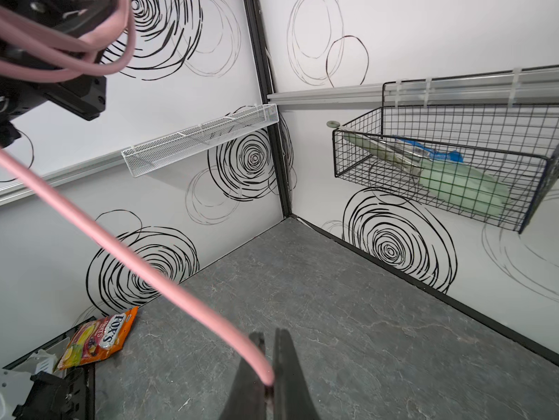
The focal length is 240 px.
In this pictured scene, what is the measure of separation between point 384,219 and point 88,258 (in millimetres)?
819

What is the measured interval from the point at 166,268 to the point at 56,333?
31.3 centimetres

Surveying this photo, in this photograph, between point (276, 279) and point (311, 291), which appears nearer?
point (311, 291)

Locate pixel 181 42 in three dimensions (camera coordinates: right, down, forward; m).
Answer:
(-0.263, -0.418, 0.612)

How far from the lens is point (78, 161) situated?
546mm

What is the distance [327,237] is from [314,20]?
570 millimetres

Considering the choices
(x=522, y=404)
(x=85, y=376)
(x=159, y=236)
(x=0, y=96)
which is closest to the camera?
(x=0, y=96)

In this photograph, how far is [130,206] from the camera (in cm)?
64.7

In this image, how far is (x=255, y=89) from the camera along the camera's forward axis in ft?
2.547

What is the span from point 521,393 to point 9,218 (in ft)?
3.412

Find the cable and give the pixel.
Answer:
(121, 247)

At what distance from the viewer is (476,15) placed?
361 millimetres

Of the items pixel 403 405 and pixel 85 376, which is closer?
pixel 403 405

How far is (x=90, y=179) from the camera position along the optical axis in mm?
574

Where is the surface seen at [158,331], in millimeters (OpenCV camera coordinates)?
(-315, 295, 594)

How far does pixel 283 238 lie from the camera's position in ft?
2.735

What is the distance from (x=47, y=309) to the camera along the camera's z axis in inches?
23.37

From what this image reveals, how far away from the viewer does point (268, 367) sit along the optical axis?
7.2 centimetres
